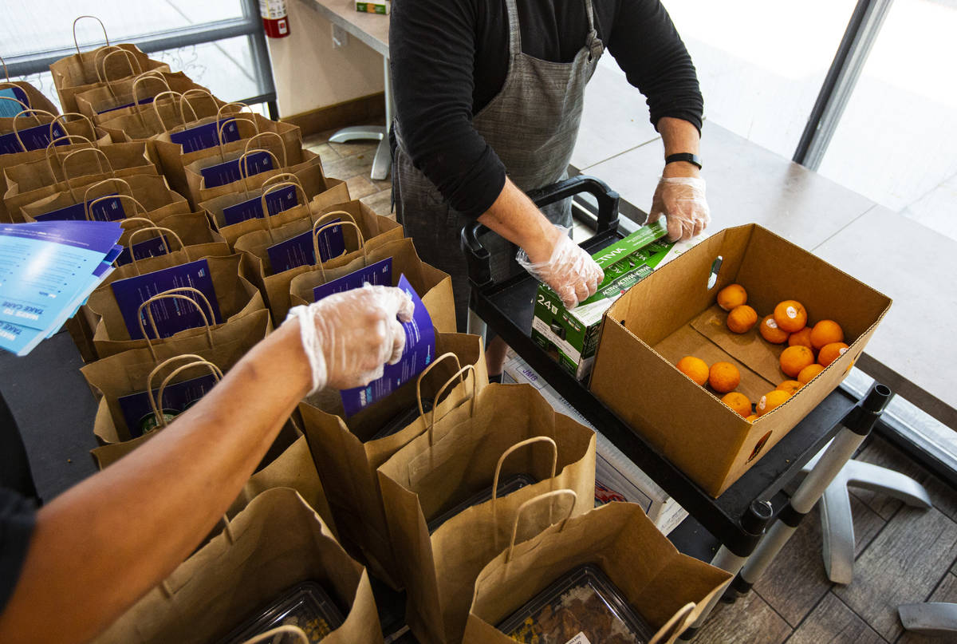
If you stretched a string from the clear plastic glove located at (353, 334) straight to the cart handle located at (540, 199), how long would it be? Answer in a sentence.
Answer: The distance separating the clear plastic glove located at (353, 334) and the cart handle located at (540, 199) is roughly 0.620 meters.
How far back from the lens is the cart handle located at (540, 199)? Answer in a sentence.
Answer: The range from the camera to the cart handle located at (540, 199) is 1.422 meters.
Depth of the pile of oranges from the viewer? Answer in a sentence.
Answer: The pile of oranges has a depth from the camera of 1.299 meters.
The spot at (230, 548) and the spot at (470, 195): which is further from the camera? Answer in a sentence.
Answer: Of the spot at (230, 548) and the spot at (470, 195), the camera is farther from the spot at (470, 195).
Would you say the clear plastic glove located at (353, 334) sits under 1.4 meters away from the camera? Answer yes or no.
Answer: Yes.
